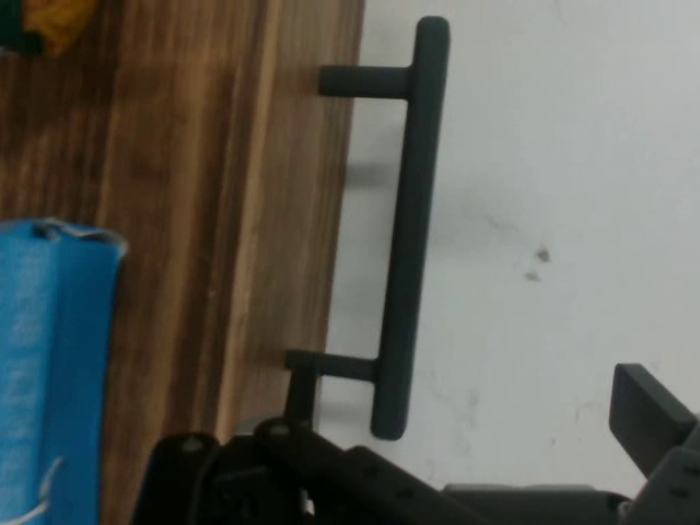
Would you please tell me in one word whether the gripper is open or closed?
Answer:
Open
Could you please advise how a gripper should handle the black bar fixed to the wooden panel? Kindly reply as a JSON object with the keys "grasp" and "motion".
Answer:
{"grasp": "close the fingers around the long bar between its two posts", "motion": "pull steadily and gently away from the wooden panel"}
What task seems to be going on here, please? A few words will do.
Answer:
Reaching to pull open a drawer
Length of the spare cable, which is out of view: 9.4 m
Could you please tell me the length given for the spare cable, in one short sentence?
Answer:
The spare cable is given as 9.4 m long.
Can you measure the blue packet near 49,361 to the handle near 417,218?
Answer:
150 mm.
